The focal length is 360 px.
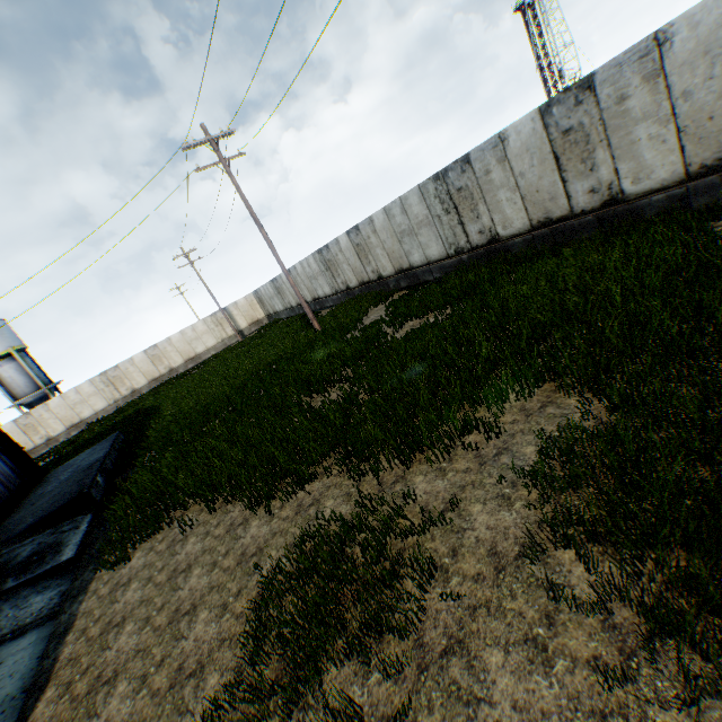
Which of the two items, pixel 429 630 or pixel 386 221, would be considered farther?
pixel 386 221

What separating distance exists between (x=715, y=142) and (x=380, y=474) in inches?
360

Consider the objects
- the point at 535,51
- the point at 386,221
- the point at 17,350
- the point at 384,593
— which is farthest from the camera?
the point at 535,51

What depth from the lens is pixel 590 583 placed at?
2604mm

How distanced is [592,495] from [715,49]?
8.63m

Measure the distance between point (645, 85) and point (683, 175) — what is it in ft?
6.61

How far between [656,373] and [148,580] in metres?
7.75

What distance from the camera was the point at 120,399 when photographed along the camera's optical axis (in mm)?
33562

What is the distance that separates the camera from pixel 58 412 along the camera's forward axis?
31438 mm

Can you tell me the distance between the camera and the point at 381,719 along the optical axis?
2631 mm

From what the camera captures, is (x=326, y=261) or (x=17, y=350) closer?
(x=326, y=261)

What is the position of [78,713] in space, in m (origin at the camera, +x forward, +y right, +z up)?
(4.05, -3.17, -3.96)

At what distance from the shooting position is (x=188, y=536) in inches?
252

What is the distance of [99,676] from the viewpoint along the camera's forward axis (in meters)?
4.40

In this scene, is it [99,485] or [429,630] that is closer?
[429,630]

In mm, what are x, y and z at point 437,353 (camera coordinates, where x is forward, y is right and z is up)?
(7691, 1622, 156)

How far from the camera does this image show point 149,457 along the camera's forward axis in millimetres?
11742

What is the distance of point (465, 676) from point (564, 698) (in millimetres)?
651

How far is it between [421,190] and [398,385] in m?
9.27

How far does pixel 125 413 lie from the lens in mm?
26359

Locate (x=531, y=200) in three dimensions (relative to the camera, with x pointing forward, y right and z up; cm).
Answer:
(1048, 496, 467)

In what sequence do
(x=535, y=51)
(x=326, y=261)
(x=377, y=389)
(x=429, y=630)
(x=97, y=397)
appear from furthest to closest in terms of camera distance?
(x=535, y=51), (x=97, y=397), (x=326, y=261), (x=377, y=389), (x=429, y=630)

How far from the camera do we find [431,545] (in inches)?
148
